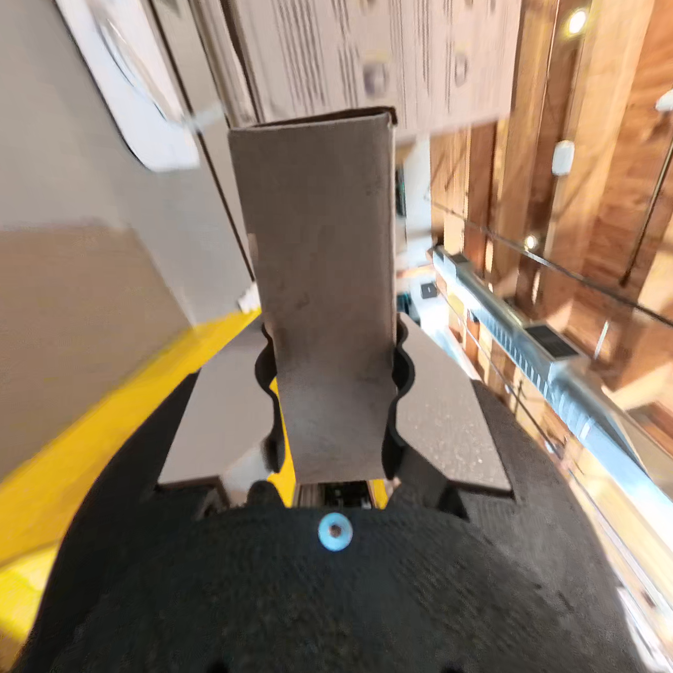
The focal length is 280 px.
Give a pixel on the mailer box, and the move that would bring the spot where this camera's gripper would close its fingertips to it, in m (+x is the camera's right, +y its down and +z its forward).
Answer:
(320, 262), offset (-0.006, -0.012, -0.052)

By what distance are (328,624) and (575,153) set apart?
3936 mm

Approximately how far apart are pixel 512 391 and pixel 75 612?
215.85 inches

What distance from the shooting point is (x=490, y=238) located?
4912 mm

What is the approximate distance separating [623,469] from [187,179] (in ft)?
10.150

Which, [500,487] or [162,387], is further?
[162,387]

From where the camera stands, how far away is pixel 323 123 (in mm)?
86

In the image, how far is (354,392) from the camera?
0.121 metres

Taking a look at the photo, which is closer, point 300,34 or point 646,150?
point 300,34

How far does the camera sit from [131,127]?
0.312 metres

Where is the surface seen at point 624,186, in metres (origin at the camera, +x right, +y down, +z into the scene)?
(2.666, -1.389, 2.611)

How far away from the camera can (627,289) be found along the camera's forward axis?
2748 millimetres

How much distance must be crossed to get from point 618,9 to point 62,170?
12.909 ft

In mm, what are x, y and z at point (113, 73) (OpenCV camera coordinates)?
(-235, -277, 297)

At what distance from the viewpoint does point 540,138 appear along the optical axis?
3570 mm

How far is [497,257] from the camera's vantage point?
4558 mm

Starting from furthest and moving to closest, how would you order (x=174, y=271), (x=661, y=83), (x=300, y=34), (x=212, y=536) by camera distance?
(x=661, y=83) → (x=174, y=271) → (x=300, y=34) → (x=212, y=536)

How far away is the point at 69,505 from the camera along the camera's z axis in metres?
0.132
